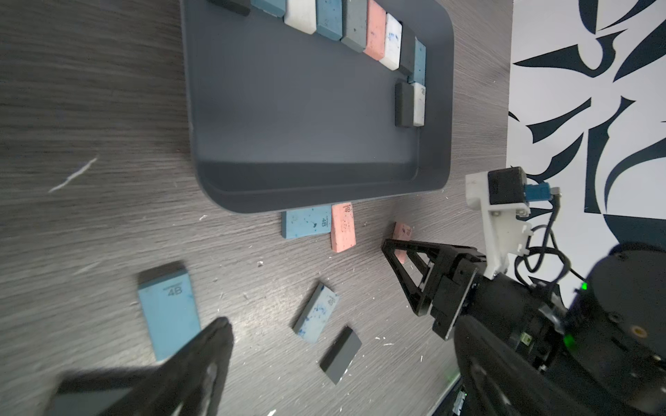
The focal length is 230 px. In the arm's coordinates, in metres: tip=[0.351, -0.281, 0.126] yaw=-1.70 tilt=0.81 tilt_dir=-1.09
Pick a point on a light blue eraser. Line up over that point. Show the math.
Light blue eraser: pixel (169, 309)
Going straight down, the gripper lands at: (246, 267)
Offset right in the image ≈ -0.049 m
Offset up in the image ≈ -0.012 m
Image right, in the arm's axes = (cos(yaw), sin(yaw)) = (cos(-1.70), sin(-1.70)) = (-0.129, -0.992)
Image up, in the arm's axes = (-sin(yaw), cos(yaw)) = (0.992, -0.129)
Move = offset right * image right + offset up * image up = -0.049 * (-0.129, -0.992) + (-0.012) * (0.992, -0.129) = (-0.006, 0.050) m
Target = tip + move = (0.351, -0.281) + (-0.006, 0.050) = (0.345, -0.231) m
Distance to move = sqrt((-0.006)^2 + 0.050^2) = 0.050 m
Lined up before moving (within 0.02 m)? 0.050 >= 0.02, so no
